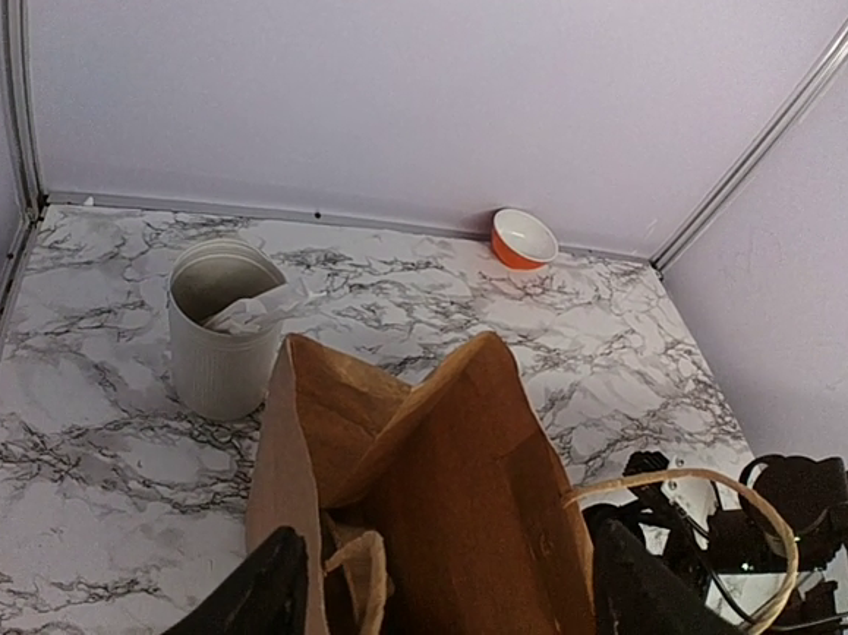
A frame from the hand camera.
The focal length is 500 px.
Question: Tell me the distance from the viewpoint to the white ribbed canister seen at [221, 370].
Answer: 0.39 meters

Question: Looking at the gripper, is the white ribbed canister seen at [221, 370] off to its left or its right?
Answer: left

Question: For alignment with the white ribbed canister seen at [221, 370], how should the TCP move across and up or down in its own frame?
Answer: left by 0.19 meters, then down by 0.14 meters

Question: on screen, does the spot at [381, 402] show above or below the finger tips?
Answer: above

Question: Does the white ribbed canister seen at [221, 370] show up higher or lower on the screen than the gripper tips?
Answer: higher

